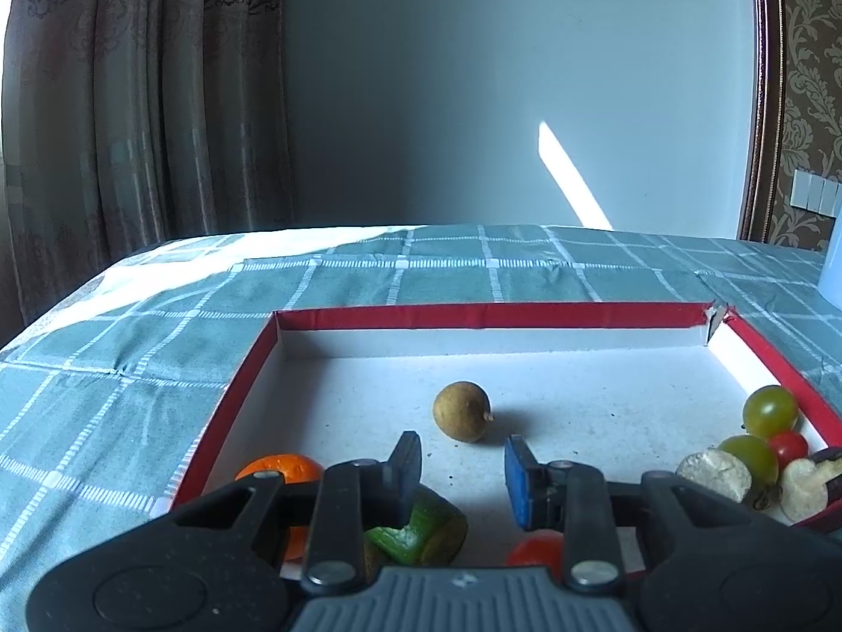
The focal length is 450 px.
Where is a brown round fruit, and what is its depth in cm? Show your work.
Position in the image: (462, 410)
Edges: (436, 395), (488, 425)
Size in pixels = √((488 - 436)² + (425 - 395)²) = 60 px
Physical size ≈ 2.9 cm
Depth = focal length × physical size / size in pixels = 450 × 2.9 / 60 = 21.8 cm
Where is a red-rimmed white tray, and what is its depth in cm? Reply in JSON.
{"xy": [494, 316], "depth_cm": 28.6}
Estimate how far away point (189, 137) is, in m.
0.752
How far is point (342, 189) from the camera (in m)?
1.161
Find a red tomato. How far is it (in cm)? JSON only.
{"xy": [536, 551], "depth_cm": 13.9}
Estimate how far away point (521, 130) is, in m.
1.003
